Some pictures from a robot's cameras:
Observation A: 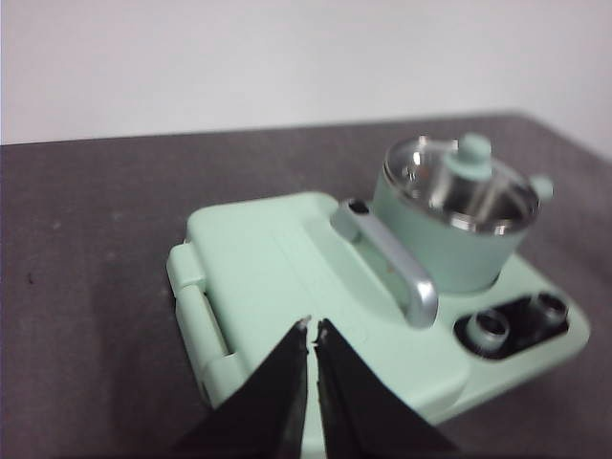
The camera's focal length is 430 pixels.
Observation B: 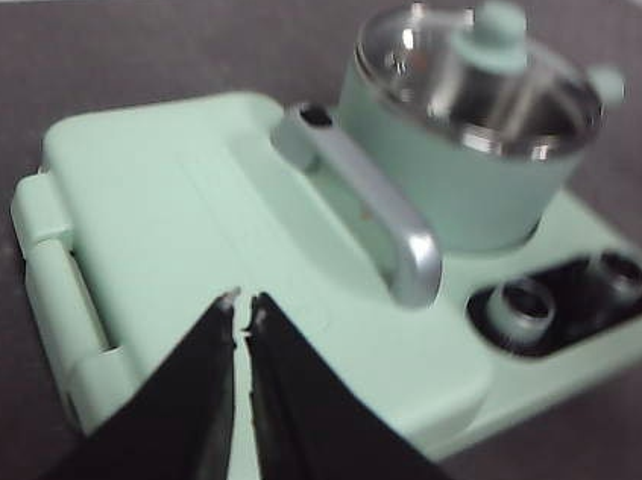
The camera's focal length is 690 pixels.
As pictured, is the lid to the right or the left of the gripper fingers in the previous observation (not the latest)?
right
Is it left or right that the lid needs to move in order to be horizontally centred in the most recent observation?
left
